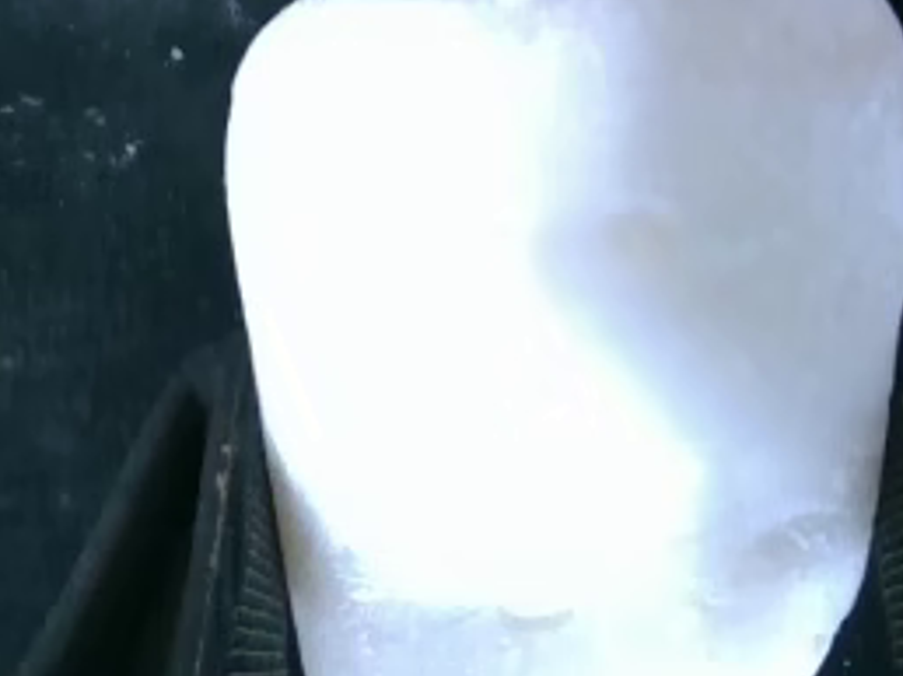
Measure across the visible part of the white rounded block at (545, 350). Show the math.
Actual span ≈ 6.0 cm
Endpoints: (258, 372), (897, 324)
Span in pixels = √((897 - 258)² + (372 - 324)²) = 641 px
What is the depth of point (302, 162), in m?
0.10
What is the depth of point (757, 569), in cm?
11.3
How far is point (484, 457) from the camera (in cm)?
10.5
